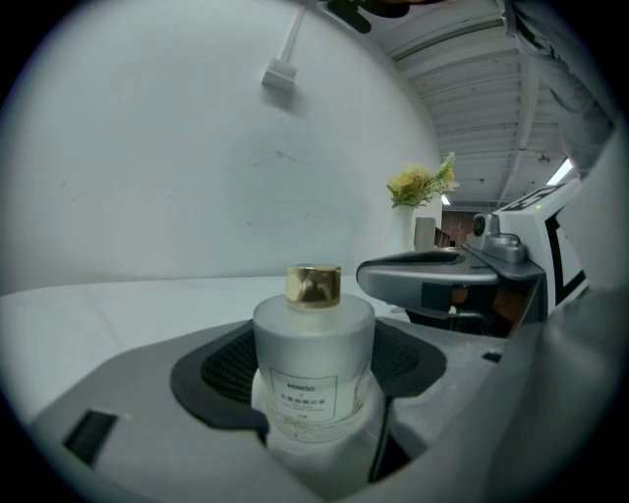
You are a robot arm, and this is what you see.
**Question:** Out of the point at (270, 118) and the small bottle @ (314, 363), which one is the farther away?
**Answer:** The point at (270, 118).

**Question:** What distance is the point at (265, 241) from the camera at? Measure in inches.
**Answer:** 14.0 inches.

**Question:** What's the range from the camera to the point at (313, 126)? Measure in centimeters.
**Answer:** 38.5 centimeters.

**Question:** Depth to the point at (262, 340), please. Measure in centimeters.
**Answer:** 6.2 centimeters.

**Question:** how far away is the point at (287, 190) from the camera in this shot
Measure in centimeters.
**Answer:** 37.1 centimeters.

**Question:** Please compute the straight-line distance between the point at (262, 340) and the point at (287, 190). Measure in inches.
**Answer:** 14.7 inches.

